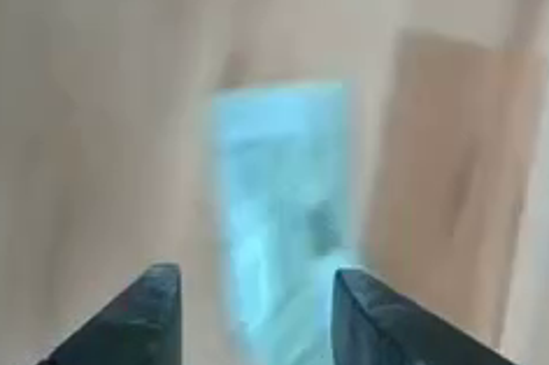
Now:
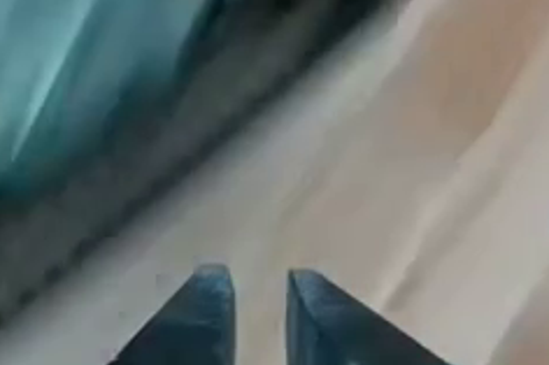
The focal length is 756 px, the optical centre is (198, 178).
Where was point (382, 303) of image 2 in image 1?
[216, 107]
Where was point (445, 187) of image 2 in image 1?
out of view
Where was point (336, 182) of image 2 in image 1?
out of view
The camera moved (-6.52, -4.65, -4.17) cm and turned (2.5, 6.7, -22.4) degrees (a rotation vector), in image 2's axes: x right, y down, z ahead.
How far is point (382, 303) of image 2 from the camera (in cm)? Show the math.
In image 1: (216, 107)
Lens distortion: small
Corrected for the turn = (216, 107) rotated by (-2.5, -6.7, 22.4) degrees = (149, 134)
Disparity in x = 149 - 382 = -233 px
Pixels from centre = 149 - 198 = -49 px
Depth = (focal length * move right - pixels from centre * move ahead) / disparity = (756 * (-6.52) - (-49) * (-4.17)) / (-233) = (-4929.12 - 204.33) / (-233) = -5133.45 / (-233) = 22.0 cm
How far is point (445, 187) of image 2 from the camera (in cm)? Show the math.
In image 1: out of view, so can't triangulate
Depth ≈ 22.1 cm
